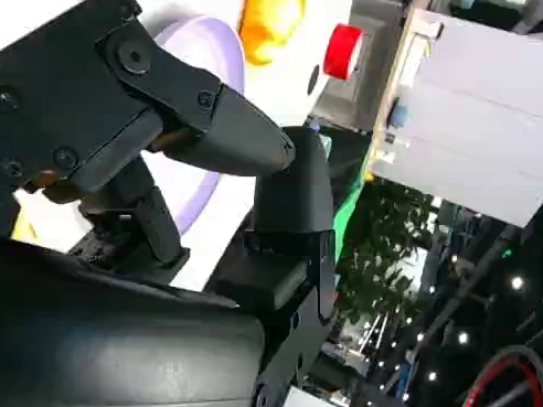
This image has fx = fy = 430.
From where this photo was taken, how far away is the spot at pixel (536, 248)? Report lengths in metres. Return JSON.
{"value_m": 4.146}

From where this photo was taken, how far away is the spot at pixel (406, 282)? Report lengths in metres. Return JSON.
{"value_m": 4.332}

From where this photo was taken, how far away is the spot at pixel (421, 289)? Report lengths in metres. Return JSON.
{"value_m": 4.623}

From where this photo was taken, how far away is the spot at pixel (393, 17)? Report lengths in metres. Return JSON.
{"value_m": 2.038}

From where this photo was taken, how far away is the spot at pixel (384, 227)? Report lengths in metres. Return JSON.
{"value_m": 4.165}

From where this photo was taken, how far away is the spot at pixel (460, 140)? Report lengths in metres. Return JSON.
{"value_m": 2.403}

